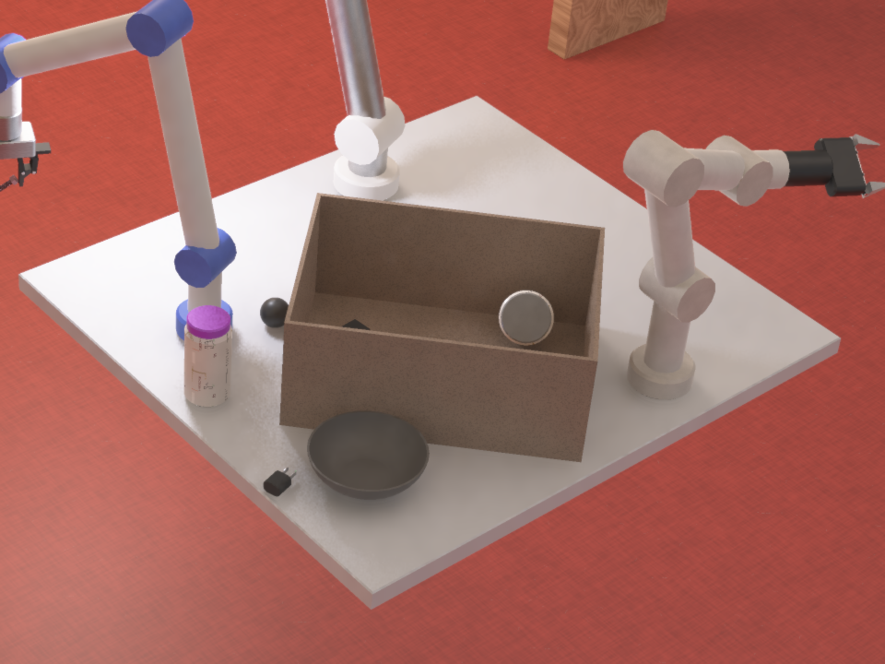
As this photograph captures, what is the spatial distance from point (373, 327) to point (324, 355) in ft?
0.864

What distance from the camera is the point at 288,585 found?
361.4 cm

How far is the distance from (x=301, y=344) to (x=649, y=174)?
1.608ft

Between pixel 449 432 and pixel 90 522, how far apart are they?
3.731 feet

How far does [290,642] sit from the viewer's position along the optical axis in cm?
350.9

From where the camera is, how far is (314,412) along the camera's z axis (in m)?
2.766

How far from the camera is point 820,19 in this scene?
211.31 inches

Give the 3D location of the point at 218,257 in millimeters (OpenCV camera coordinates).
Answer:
(-300, -99, 2829)

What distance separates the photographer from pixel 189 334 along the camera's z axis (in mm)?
2738

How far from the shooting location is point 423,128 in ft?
11.126

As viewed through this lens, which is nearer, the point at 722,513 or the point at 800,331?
the point at 800,331

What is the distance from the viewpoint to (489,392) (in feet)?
8.920

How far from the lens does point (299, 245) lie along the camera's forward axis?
3.108 meters

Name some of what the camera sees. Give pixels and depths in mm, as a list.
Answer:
- jar (525,317): 2820 mm

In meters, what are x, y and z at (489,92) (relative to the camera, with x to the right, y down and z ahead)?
(0.109, -0.560, 4.951)

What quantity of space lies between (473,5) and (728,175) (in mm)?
2564

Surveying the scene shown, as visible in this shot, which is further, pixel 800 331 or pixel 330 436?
pixel 800 331
